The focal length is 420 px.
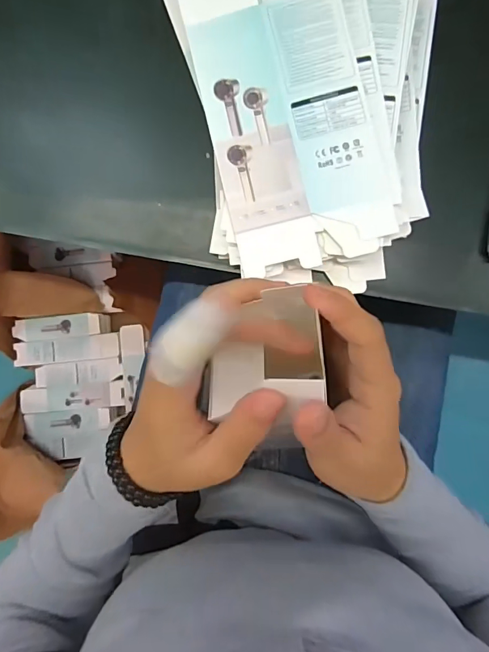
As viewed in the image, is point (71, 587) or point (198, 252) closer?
point (71, 587)

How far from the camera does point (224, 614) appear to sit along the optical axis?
0.237 meters

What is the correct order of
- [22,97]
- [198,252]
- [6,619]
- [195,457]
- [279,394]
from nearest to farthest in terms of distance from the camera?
[279,394] → [195,457] → [6,619] → [198,252] → [22,97]

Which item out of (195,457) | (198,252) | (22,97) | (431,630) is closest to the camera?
(195,457)

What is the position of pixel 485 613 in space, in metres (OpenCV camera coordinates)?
(0.160, 0.189, 0.308)

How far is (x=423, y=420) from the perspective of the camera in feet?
1.737

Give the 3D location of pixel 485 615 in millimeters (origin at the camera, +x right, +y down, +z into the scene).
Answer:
(159, 189, 306)

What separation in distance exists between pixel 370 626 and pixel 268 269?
0.221 m

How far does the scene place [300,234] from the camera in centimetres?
30.6

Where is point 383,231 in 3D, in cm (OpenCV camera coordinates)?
(10.0, -7.0, 30.3)

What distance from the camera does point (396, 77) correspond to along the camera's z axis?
0.302 meters

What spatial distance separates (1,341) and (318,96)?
3.290ft

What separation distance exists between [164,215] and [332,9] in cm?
20.0

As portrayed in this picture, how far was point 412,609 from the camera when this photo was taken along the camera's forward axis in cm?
25.3

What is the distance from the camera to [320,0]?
291 millimetres

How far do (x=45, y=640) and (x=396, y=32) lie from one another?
0.474m

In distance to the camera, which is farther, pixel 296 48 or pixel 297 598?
pixel 296 48

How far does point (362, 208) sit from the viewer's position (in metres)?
0.303

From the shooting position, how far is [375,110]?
0.299 meters

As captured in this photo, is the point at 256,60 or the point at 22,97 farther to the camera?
the point at 22,97

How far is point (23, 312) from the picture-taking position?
105.0 cm

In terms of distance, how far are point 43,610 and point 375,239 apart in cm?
33.9

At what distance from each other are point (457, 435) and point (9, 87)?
7.270 ft
